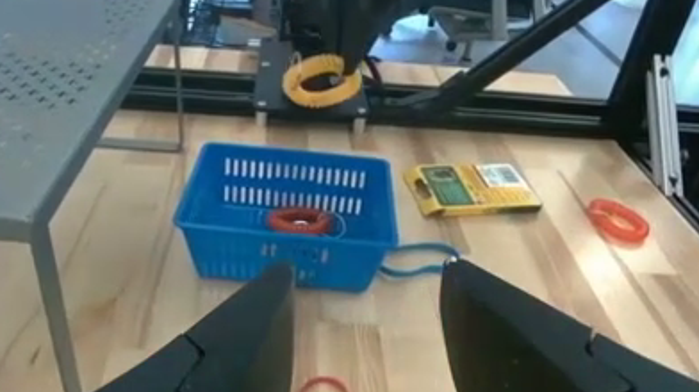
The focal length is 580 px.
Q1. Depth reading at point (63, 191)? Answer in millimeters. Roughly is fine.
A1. 253

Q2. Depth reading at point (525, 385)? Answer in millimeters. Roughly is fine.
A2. 75

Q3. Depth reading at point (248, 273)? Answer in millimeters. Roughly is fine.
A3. 417

